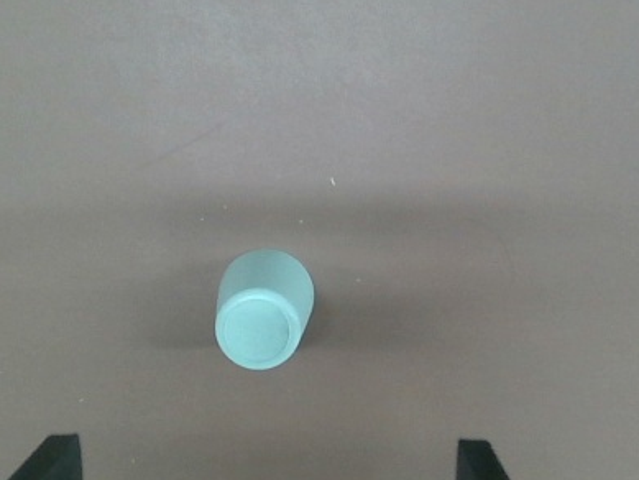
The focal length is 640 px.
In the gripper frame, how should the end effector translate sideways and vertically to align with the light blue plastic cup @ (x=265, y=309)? 2.1 centimetres to the left, 2.7 centimetres down
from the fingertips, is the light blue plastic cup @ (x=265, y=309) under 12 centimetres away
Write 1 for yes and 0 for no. 0
